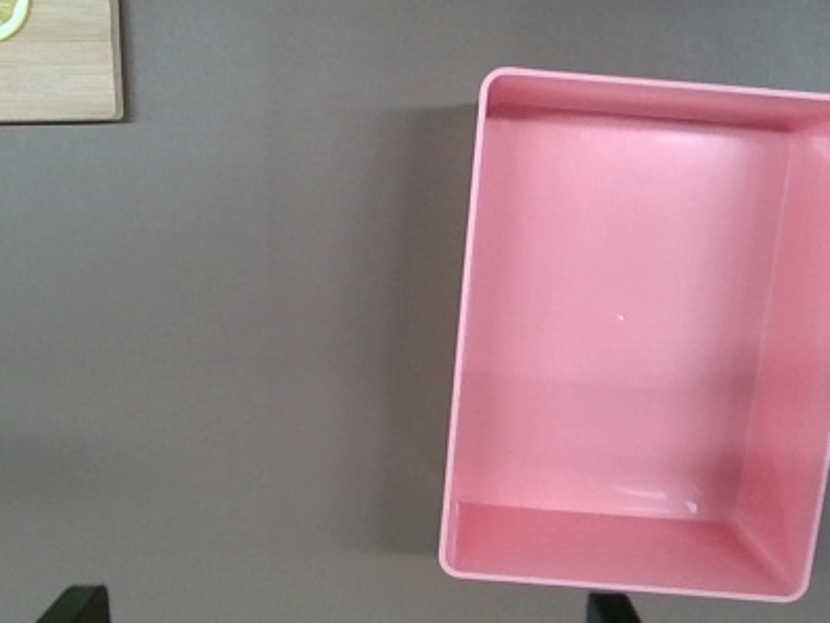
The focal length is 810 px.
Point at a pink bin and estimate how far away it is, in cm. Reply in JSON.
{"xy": [670, 231], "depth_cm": 59.0}
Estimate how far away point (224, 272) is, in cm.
60.0
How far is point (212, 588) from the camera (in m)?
0.64
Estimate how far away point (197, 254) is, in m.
0.60
